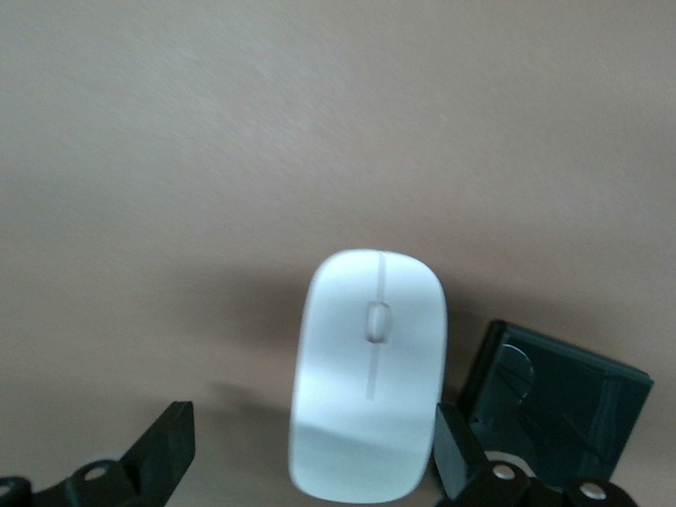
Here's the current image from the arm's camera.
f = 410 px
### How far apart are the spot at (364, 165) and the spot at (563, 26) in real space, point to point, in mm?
100 mm

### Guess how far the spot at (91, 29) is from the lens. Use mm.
160 mm

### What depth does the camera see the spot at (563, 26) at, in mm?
168 mm

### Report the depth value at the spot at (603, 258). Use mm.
181 mm

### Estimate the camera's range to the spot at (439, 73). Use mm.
168 mm

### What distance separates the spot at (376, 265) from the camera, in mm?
164 mm

